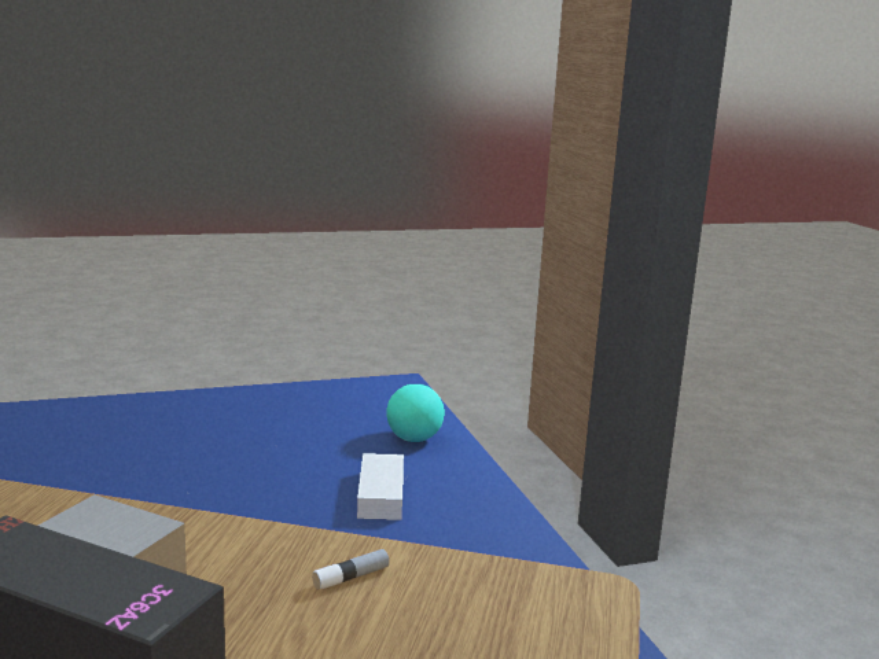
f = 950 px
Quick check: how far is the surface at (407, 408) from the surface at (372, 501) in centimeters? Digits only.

10.8

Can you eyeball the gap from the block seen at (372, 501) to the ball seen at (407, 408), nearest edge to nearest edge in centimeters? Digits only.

3.8

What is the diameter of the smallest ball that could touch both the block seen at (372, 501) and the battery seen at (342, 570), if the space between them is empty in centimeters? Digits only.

5.2

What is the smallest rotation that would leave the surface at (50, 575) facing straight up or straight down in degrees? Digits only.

0

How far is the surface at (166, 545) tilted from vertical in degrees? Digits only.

1

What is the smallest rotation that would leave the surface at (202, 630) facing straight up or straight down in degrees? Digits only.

90

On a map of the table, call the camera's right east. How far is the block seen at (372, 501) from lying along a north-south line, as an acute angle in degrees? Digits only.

2

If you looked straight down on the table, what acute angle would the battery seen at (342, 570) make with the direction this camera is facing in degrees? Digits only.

53

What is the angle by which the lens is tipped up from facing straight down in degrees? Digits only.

72

